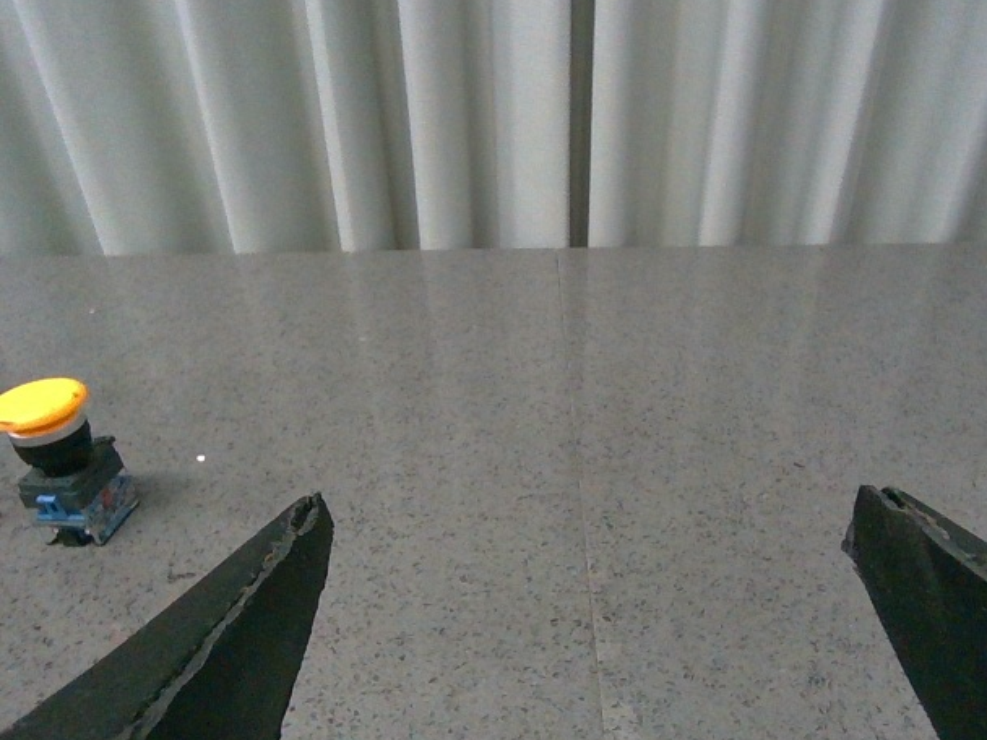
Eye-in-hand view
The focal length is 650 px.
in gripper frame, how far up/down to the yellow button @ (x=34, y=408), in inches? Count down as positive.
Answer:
3.6
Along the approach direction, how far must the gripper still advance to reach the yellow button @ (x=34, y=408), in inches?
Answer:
6.5
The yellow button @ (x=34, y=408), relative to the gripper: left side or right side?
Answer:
left
